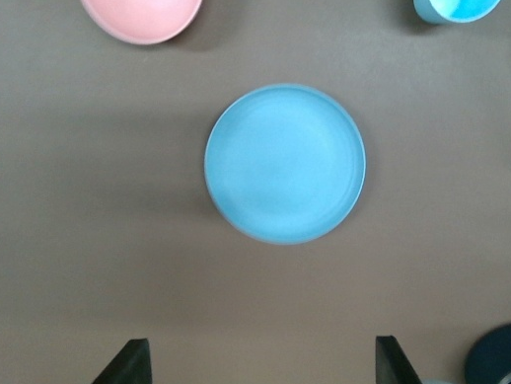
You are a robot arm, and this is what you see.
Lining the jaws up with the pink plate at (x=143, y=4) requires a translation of 155 mm left and 256 mm up.
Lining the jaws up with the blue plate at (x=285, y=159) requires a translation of 9 mm right and 77 mm up.
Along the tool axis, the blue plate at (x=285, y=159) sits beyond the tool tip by 341 mm.
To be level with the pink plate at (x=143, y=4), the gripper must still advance 307 mm.
